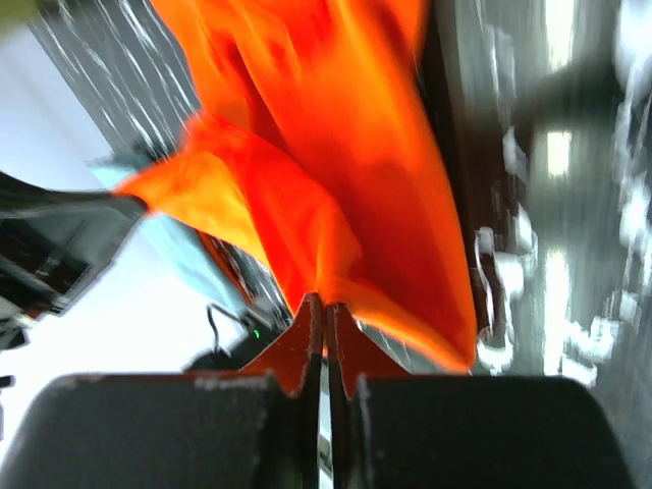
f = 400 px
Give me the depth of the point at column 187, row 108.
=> Approx. 324 mm
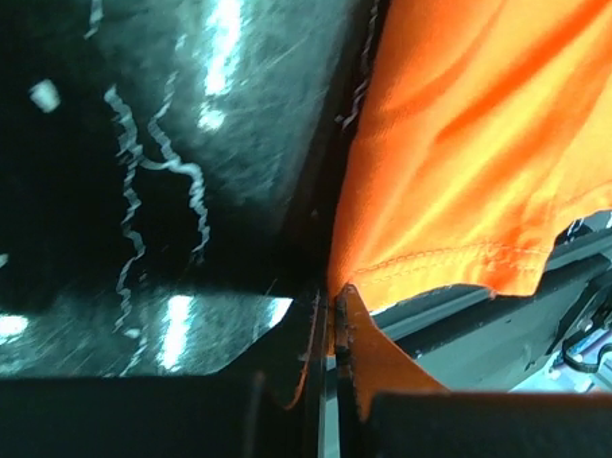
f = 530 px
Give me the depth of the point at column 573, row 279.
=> Approx. 329 mm
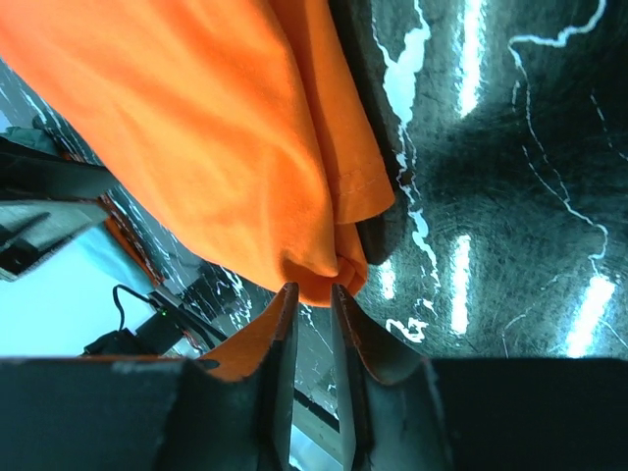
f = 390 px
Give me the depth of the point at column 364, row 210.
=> Approx. 136 mm
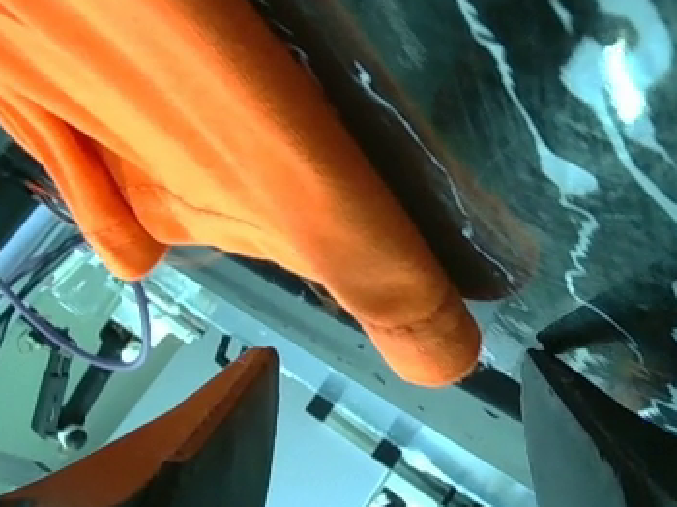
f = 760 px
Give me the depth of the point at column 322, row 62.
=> Approx. 95 mm
